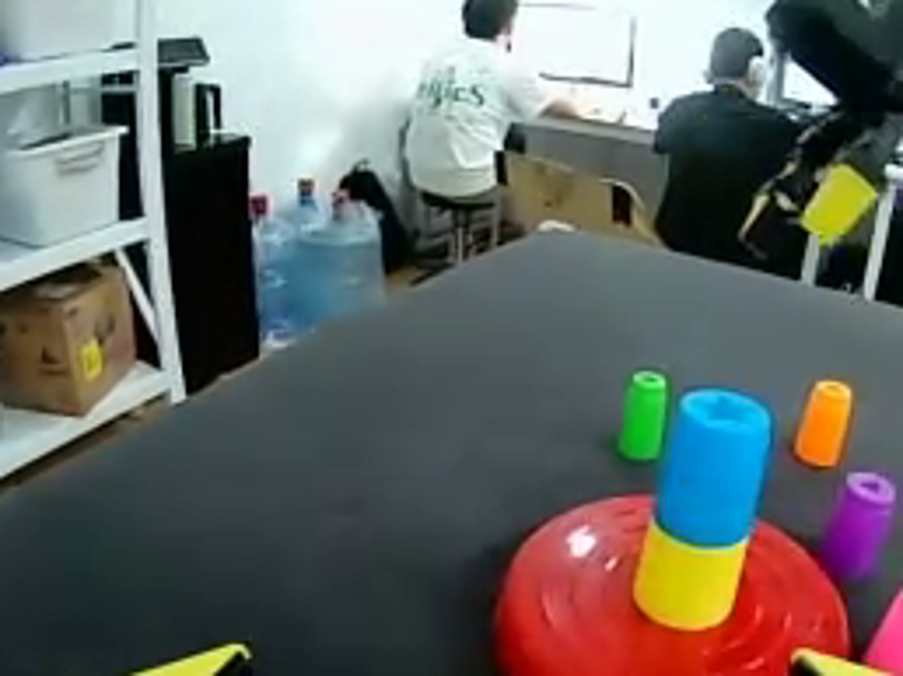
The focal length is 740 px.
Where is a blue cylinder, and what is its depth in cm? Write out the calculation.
Location: (719, 429)
Edge pixels: (698, 543), (731, 393)
Apparent span = sqrt((731 - 698)^2 + (543 - 393)^2) = 154 px
Physical span ≈ 6.4 cm
Distance from the camera = focal length * physical span / apparent span = 740 * 6.4 / 154 = 30.8 cm
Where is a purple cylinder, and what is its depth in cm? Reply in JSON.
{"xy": [859, 523], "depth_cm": 36.9}
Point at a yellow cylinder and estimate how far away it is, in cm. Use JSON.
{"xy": [687, 586], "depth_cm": 30.6}
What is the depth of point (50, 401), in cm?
144.3
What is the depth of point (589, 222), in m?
1.668
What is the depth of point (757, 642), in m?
0.307
